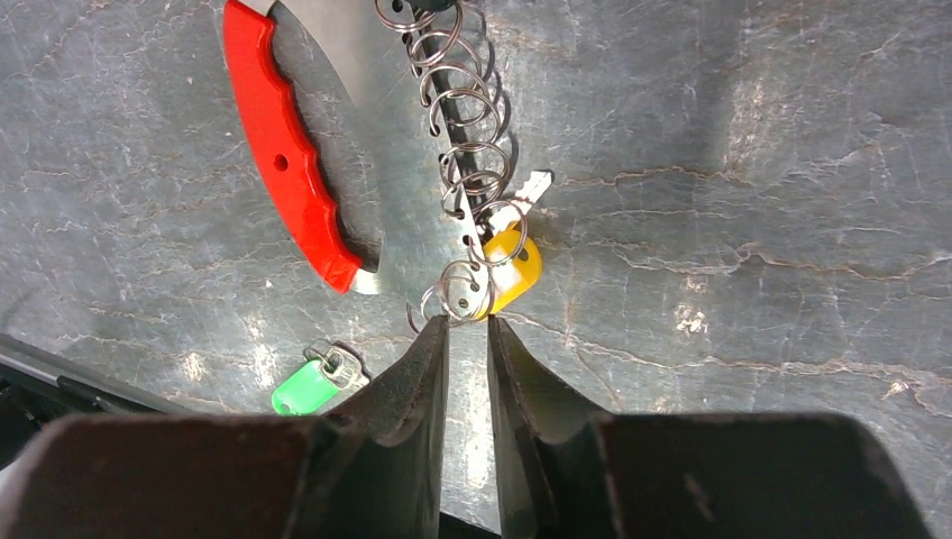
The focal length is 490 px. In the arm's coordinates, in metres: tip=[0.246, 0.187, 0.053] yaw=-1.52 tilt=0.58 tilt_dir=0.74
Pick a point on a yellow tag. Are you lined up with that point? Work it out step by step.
Yellow tag: at (513, 275)
Where the gripper would land: (501, 285)
Gap right in the picture ≈ 0.005 m
Gap up in the picture ≈ 0.005 m
Picture right, in the arm's axes = (cos(yaw), sin(yaw)) = (cos(-1.52), sin(-1.52)) = (0.051, -0.999)
Picture up, in the arm's axes = (-sin(yaw), cos(yaw)) = (0.999, 0.051)
Move = gap right · picture right + gap up · picture up = 0.005 · (0.051, -0.999) + 0.005 · (0.999, 0.051) = (0.005, -0.005) m
Target = tip + move = (0.246, 0.187) + (0.005, -0.005) = (0.251, 0.182) m
Distance to move = √(0.005² + (-0.005)²) = 0.007 m
Lined up (within 0.02 m)? 0.007 < 0.02, so yes
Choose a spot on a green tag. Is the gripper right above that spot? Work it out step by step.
Green tag: at (309, 390)
Where the gripper would land: (501, 285)
Gap right in the picture ≈ -0.106 m
Gap up in the picture ≈ -0.085 m
Picture right, in the arm's axes = (cos(yaw), sin(yaw)) = (cos(-1.52), sin(-1.52)) = (0.051, -0.999)
Picture up, in the arm's axes = (-sin(yaw), cos(yaw)) = (0.999, 0.051)
Move = gap right · picture right + gap up · picture up = -0.106 · (0.051, -0.999) + (-0.085) · (0.999, 0.051) = (-0.090, 0.102) m
Target = tip + move = (0.246, 0.187) + (-0.090, 0.102) = (0.156, 0.289) m
Distance to move = √((-0.090)² + 0.102²) = 0.136 m
Lined up (within 0.02 m)? 0.136 ≥ 0.02, so no
